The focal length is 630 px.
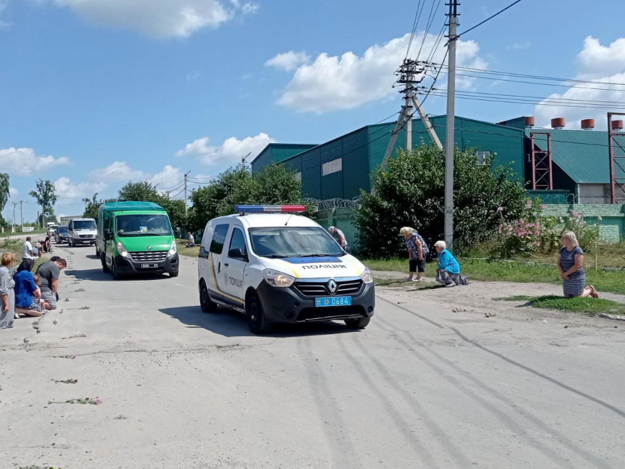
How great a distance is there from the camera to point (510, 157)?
169 ft

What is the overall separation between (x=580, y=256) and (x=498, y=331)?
117 inches

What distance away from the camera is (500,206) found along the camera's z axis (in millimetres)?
25520

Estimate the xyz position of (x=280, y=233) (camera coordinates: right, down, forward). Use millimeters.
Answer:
(-557, -11, 10737)

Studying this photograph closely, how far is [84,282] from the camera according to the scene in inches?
781

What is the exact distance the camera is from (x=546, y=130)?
2186 inches

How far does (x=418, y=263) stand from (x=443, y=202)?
8.70 metres

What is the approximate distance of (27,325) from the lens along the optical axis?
10851mm

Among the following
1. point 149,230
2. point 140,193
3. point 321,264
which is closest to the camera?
point 321,264

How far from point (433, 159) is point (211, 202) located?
24.1 meters

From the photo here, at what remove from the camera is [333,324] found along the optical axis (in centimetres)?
1075

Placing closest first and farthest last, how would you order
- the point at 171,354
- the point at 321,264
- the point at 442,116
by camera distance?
the point at 171,354
the point at 321,264
the point at 442,116

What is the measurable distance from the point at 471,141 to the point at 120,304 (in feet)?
134

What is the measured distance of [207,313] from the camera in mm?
12209

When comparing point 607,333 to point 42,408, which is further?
point 607,333

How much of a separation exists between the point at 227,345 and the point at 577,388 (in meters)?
4.55

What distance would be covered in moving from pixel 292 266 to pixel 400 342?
75.8 inches

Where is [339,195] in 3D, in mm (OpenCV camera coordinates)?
(2186, -3226, 52132)

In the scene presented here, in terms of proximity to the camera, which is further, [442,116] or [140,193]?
[140,193]

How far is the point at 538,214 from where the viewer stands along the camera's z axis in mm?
25898

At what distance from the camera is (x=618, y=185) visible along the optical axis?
5323 centimetres

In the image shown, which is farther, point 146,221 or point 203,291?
point 146,221

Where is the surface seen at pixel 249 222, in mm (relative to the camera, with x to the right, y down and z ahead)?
(-1105, -204, 10973)
